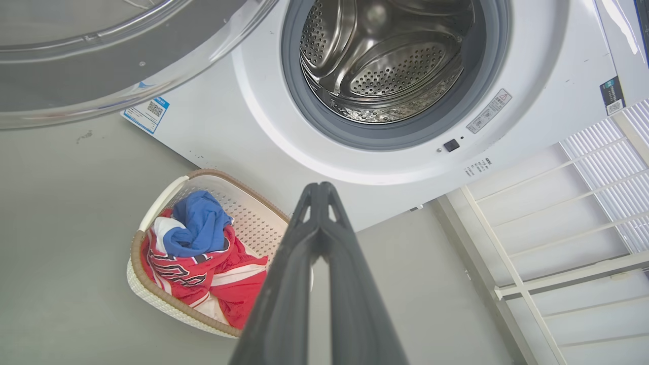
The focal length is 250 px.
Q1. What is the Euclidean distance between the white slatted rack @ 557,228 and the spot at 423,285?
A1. ~1057 millimeters

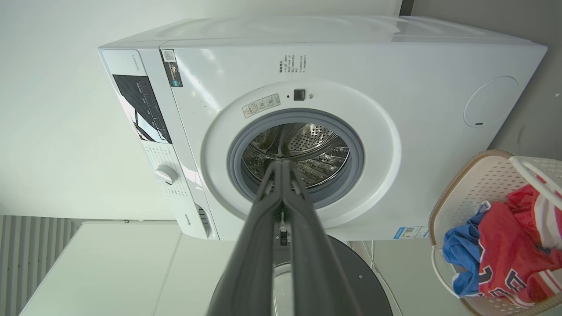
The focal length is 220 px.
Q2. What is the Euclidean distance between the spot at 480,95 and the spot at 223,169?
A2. ~575 millimeters

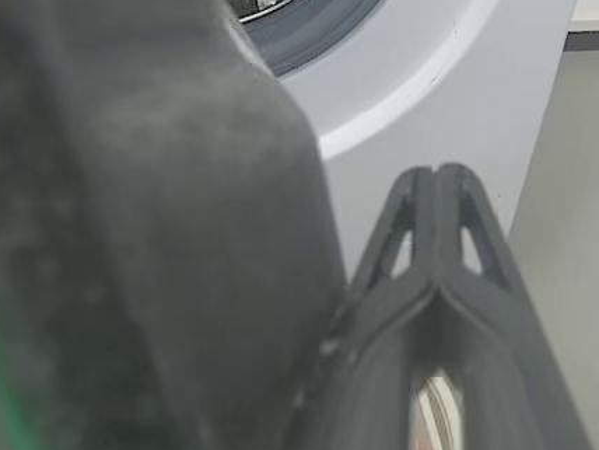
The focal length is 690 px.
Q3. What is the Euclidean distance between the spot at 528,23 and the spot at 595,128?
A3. ~628 millimeters

